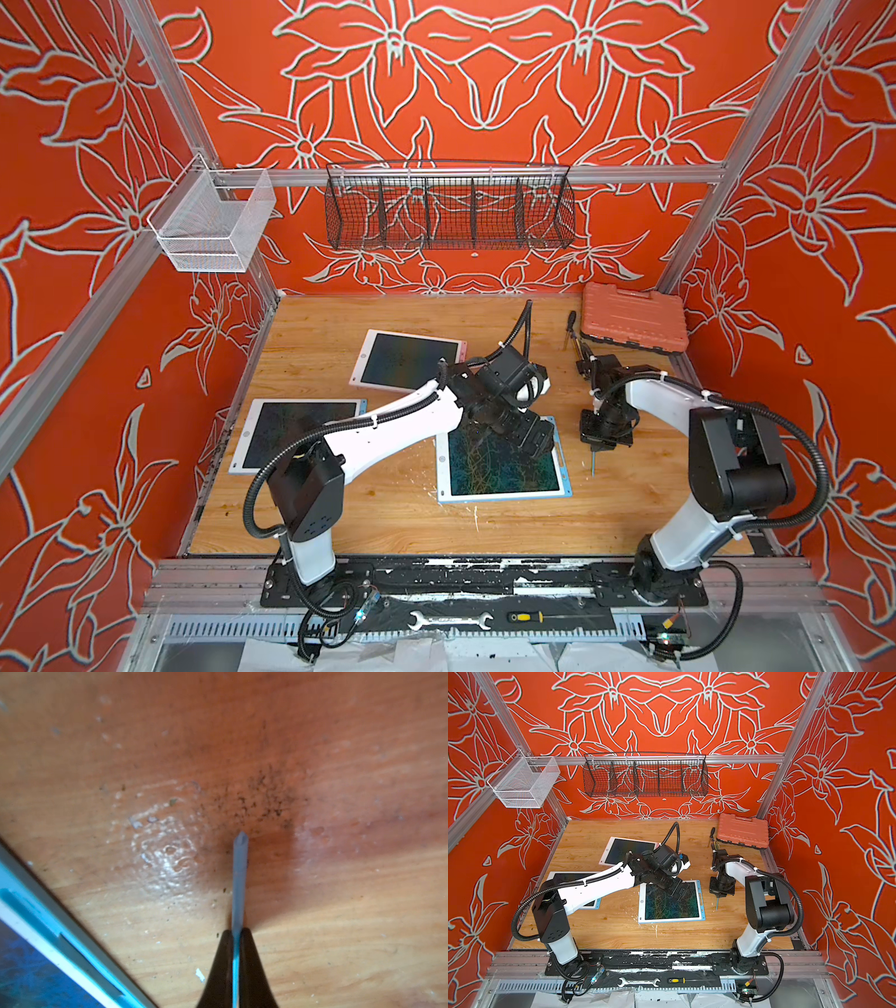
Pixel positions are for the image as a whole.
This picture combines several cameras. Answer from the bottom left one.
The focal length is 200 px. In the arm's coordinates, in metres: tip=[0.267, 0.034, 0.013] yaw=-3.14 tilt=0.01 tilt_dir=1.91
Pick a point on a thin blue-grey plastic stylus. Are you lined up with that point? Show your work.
Thin blue-grey plastic stylus: pixel (240, 869)
Spot straight below the gripper: (239, 935)
Error right in the image ≈ 0.000 m
Error up in the image ≈ 0.039 m
Image right, in the arm's axes = (cos(yaw), sin(yaw)) = (cos(-3.14), sin(-3.14)) = (-1.000, -0.002)
Image up, in the arm's axes = (-sin(yaw), cos(yaw)) = (0.002, -1.000)
Move = error right × image right + error up × image up = 0.000 × (-1.000, -0.002) + 0.039 × (0.002, -1.000) = (0.000, -0.039) m
Target = tip + move = (0.267, 0.034) + (0.000, -0.039) = (0.267, -0.005) m
Length of the move = √(0.000² + (-0.039)²) = 0.039 m
Lined up (within 0.02 m)? 0.039 ≥ 0.02, so no
